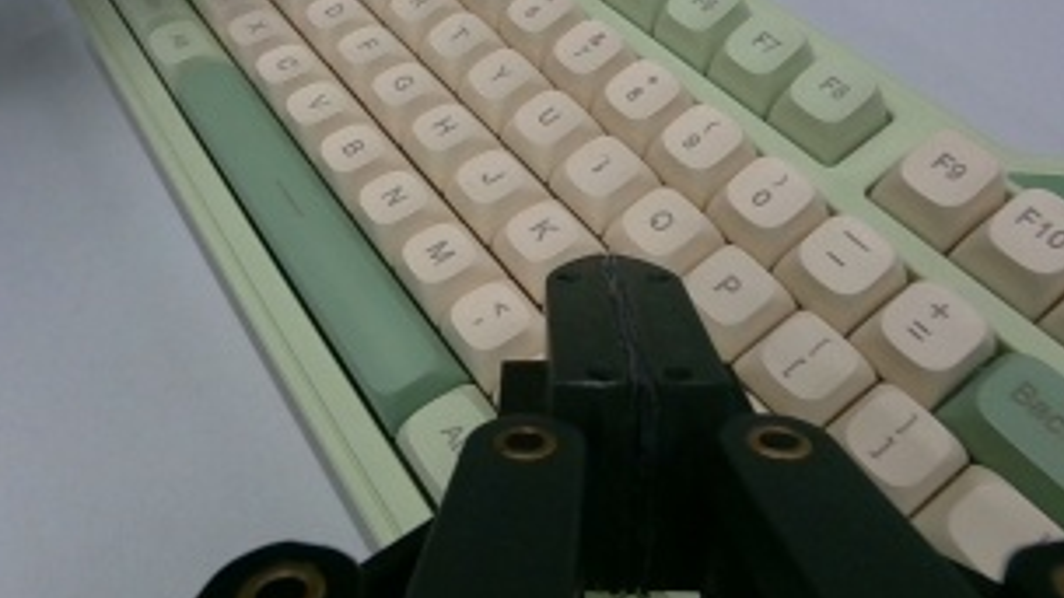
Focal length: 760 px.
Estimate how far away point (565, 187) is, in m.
0.160
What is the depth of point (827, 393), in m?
0.126
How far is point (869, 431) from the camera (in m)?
0.121
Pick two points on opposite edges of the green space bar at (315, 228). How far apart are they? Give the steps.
Physical span ≈ 1.7 cm
Endpoints: (276, 256), (342, 210)
Apparent span = sqrt((342 - 276)^2 + (256 - 210)^2) = 80 px
